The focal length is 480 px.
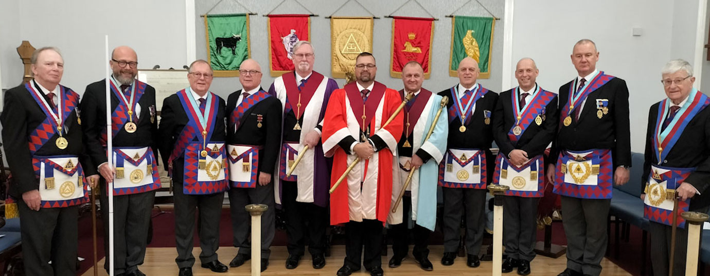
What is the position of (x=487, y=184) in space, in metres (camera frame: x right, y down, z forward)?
(1.03, 0.36, 3.73)

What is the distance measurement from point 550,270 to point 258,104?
2521mm

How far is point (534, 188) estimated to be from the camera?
133 inches

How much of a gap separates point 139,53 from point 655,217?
16.9ft

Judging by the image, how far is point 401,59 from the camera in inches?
217

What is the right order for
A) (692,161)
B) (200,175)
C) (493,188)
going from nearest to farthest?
(493,188) < (692,161) < (200,175)

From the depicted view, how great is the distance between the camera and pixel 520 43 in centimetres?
554

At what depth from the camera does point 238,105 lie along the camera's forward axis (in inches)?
137

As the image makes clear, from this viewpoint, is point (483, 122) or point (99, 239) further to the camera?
point (99, 239)

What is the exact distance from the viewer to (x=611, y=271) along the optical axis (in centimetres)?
369

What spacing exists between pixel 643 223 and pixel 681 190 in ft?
3.25

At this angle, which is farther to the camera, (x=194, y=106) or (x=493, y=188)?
(x=194, y=106)

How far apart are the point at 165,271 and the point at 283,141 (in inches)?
51.0

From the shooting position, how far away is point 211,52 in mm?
5441

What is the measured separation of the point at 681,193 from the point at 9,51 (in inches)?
242

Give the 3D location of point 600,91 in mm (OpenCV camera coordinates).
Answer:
(1598, -303, 3133)

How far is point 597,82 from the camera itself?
125 inches

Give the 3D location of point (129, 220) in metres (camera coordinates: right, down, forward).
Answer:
(-1.50, 0.55, 3.19)

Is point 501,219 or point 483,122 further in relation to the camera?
point 483,122

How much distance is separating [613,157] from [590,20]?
9.65 ft

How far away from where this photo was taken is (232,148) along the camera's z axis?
11.3ft

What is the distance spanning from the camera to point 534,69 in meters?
3.39

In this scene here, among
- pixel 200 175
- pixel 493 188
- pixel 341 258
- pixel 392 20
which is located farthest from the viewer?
pixel 392 20
